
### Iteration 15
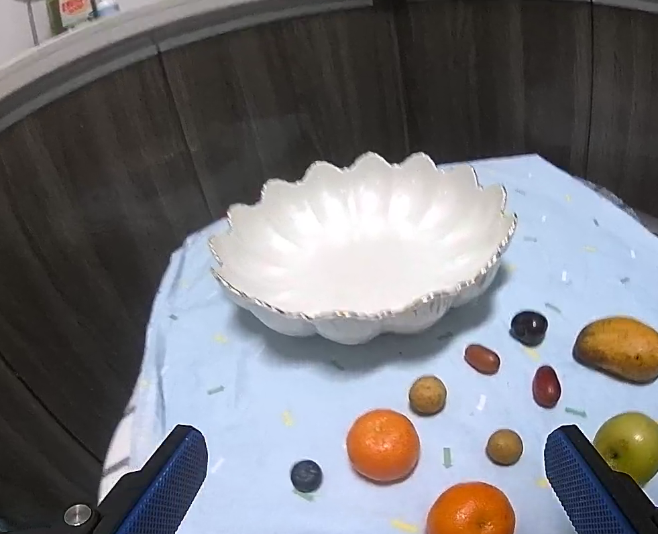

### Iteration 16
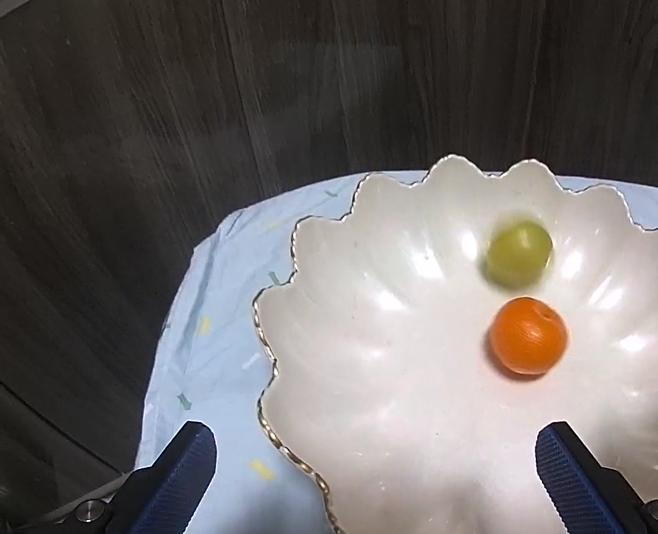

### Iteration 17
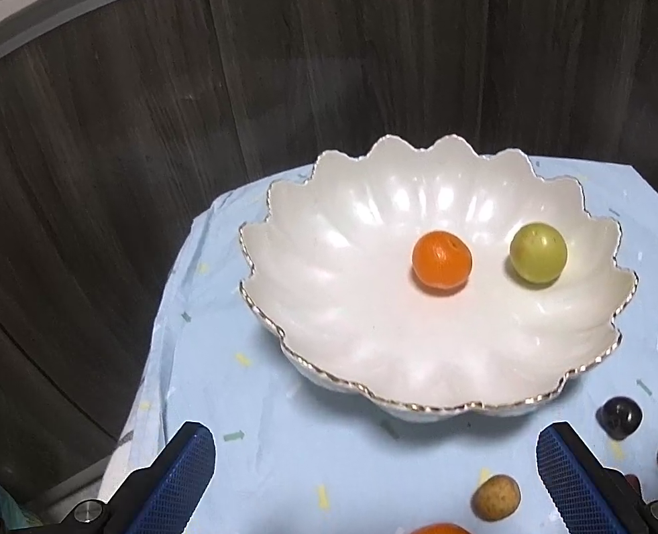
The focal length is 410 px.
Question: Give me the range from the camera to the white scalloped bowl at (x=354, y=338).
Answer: ~11.4 inches

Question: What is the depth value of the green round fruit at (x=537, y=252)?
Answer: ~11.1 inches

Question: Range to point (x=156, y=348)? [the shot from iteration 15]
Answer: ~14.4 inches

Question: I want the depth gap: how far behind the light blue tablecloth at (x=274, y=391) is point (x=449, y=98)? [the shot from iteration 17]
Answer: ~14.1 inches

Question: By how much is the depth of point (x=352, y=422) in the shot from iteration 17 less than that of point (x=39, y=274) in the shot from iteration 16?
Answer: 3.8 inches

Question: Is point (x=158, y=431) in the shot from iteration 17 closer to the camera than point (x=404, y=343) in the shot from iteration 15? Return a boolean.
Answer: true

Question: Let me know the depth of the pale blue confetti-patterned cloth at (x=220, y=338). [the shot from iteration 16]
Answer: ~10.8 inches

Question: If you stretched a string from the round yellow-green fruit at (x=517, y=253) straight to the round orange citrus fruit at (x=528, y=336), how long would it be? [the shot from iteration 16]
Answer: ~2.7 inches

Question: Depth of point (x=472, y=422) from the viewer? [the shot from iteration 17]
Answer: ~9.3 inches

